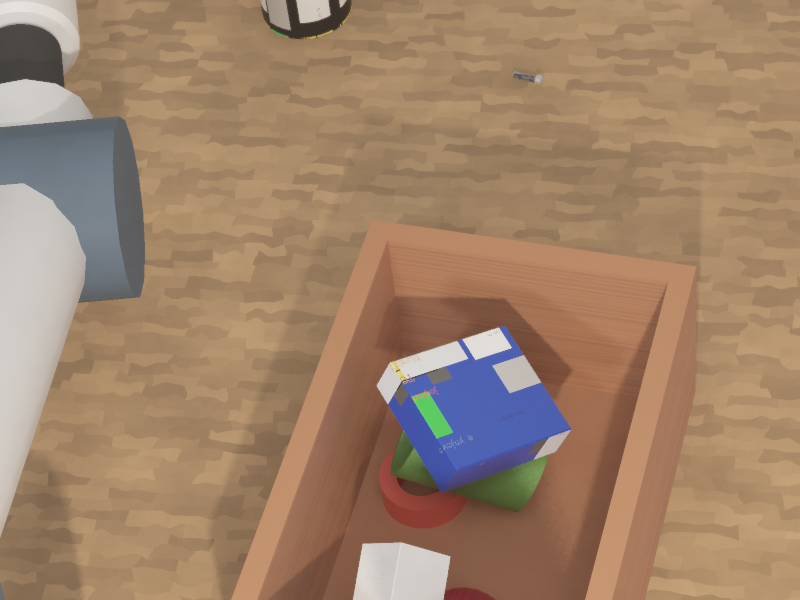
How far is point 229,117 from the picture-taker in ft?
5.59

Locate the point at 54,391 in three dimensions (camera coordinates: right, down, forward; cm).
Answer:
(-22.4, 5.9, 155.4)

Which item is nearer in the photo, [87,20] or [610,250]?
[610,250]

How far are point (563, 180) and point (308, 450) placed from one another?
1.197ft

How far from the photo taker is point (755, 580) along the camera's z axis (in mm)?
1414

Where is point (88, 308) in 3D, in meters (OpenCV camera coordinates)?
(-0.207, 0.006, 1.598)

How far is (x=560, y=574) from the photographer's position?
1425 millimetres

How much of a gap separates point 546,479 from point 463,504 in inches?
2.13

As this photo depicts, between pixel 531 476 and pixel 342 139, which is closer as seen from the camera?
pixel 531 476

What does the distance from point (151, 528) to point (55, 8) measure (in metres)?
0.32

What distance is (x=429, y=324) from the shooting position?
4.938 feet

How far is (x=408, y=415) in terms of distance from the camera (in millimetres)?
1368

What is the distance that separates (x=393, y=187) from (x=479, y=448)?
0.34 meters

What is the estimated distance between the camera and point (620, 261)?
4.674 feet

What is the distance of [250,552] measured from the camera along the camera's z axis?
131.2 cm

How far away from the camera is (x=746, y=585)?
1412 mm

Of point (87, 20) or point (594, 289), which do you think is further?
point (87, 20)
